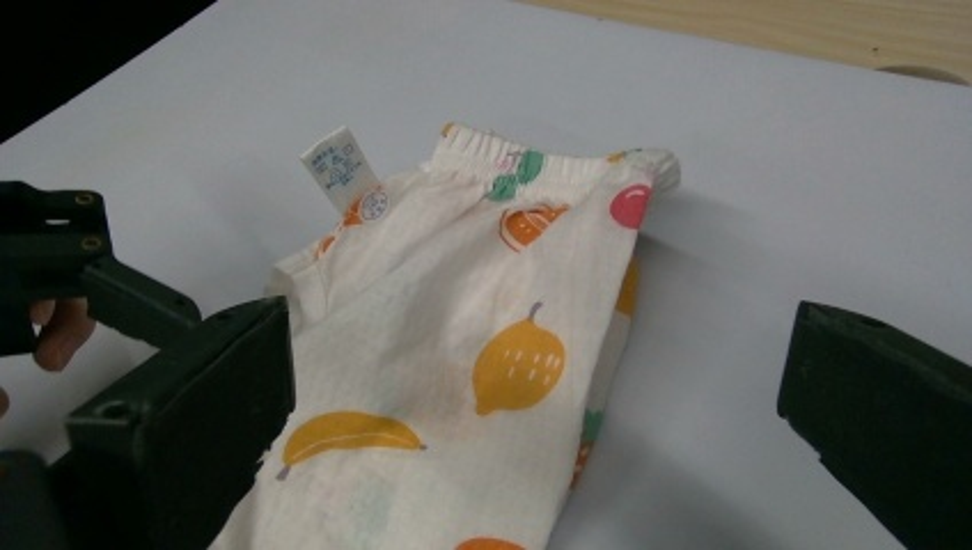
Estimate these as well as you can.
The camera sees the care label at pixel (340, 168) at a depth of 187mm.
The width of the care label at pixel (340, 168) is 20mm.
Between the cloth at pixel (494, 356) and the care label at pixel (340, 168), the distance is 91mm.
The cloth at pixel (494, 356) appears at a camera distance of 161mm.
